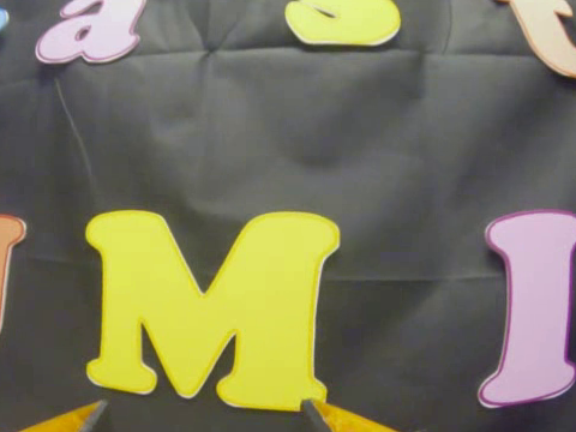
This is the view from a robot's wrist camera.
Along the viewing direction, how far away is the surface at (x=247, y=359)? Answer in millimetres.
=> Somewhere near 468 mm.
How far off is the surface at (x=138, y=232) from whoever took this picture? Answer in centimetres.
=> It's roughly 50.2 cm from the lens.
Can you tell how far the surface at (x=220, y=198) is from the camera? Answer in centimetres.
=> Roughly 50.7 cm.
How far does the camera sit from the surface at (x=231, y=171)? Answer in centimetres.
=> I'd say 51.7 cm.
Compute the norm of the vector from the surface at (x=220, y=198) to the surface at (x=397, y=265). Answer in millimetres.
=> Somewhere around 255 mm.
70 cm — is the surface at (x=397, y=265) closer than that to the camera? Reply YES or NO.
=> YES
